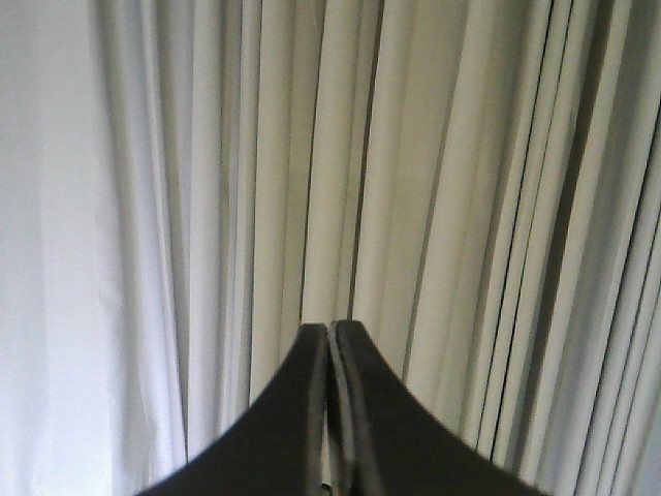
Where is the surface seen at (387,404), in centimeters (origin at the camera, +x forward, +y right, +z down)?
(8.1, 0.8, 2.7)

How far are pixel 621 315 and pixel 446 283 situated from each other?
0.371 metres

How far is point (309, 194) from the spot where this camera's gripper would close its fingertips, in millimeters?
932

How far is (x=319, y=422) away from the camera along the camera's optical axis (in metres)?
0.077

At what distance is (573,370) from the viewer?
113.5cm

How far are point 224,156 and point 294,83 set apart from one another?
20.3 cm

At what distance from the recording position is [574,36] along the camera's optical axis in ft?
3.175

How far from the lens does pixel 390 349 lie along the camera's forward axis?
46.04 inches

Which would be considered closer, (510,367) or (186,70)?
(186,70)

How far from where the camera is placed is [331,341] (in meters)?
0.104

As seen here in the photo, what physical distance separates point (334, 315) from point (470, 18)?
2.171 feet

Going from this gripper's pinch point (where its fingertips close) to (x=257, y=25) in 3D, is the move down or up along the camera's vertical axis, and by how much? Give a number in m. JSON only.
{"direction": "up", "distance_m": 0.405}

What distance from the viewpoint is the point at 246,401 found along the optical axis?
117.9 cm

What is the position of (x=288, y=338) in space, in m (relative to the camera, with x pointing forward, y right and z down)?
(1.165, -0.103, 0.245)

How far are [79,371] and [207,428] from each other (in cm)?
33.4

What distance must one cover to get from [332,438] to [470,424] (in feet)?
3.783

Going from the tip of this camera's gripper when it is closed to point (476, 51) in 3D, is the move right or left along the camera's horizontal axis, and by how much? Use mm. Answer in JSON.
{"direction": "right", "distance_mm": 268}

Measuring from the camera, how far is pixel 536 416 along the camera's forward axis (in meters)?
1.134

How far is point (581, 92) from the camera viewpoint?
102.3cm

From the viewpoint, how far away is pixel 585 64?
3.290 feet

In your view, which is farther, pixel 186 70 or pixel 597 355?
pixel 597 355

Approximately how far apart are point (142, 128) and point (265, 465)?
39.08 inches

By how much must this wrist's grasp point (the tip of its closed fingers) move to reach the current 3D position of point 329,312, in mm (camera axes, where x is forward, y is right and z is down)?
(1005, -8, 150)

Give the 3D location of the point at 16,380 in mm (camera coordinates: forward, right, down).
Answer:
(997, -617, 291)
